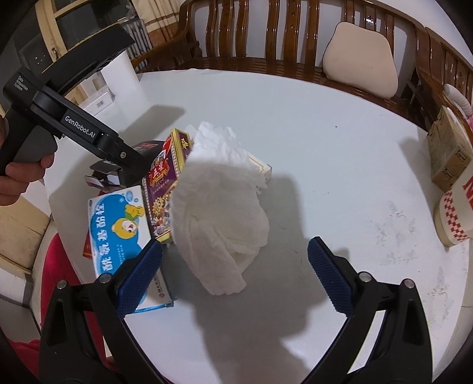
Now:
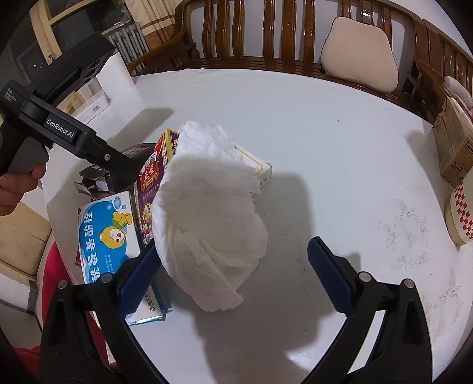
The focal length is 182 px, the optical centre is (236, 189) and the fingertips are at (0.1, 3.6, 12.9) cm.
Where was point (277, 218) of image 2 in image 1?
[275, 214]
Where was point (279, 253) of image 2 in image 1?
[277, 244]
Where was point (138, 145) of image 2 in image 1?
[147, 142]
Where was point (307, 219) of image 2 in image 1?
[301, 216]
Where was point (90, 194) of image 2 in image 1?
[102, 187]
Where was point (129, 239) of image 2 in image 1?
[141, 230]
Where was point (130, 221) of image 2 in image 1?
[142, 214]
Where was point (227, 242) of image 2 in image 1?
[234, 230]
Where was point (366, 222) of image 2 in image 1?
[356, 220]
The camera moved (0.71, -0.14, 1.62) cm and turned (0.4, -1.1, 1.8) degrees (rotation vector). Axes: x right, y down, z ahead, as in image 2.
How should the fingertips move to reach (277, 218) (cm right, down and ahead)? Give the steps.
Match in image 1: (275, 214)
Lens distortion: small
Corrected for the turn = (275, 214) rotated by (-0.4, 1.1, -1.8) degrees = (280, 214)
Disparity in y = 214 − 218 = -4 px, too small to triangulate
Depth ≈ 14.5 cm
Right of the camera = (x − centre x) × depth ÷ focal length = (277 − 236) × 14.5 ÷ 182 = 3.3 cm
Down from the camera = (y − centre y) × depth ÷ focal length = (218 − 189) × 14.5 ÷ 182 = 2.3 cm
From the fingertips = (right, down, depth) − fingertips = (3.3, 2.3, 14.5) − (0.1, 3.6, 12.9) = (3.2, -1.3, 1.6) cm
Between the fingers? no
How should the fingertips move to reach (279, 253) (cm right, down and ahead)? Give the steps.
Match in image 1: (277, 244)
Lens distortion: small
Corrected for the turn = (277, 244) rotated by (-0.4, 1.1, -1.8) degrees = (283, 244)
Disparity in y = 244 − 253 = -9 px, too small to triangulate
Depth ≈ 12.9 cm
Right of the camera ≈ 3.2 cm
Down from the camera ≈ 4.8 cm
From the fingertips = (right, down, depth) − fingertips = (3.2, 4.8, 12.9) − (0.1, 3.6, 12.9) = (3.1, 1.2, 0.0) cm
Between the fingers? maybe
